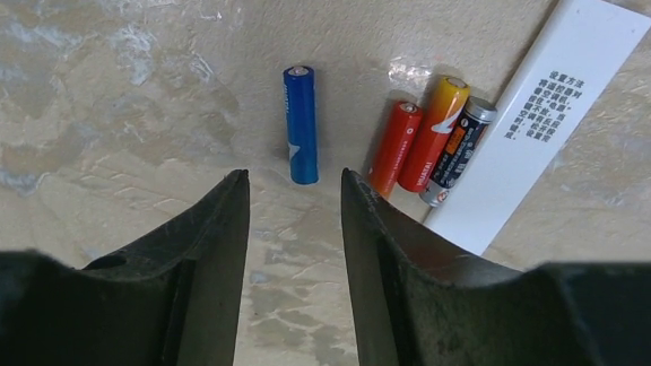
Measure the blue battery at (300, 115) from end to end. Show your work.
Physical size ≈ 4.3 cm
Opposite edges: (298, 66), (303, 183)
Size in pixels = √((303 − 298)² + (183 − 66)²) = 117 px
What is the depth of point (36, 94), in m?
0.161
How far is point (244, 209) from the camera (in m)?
0.133
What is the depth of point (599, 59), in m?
0.137
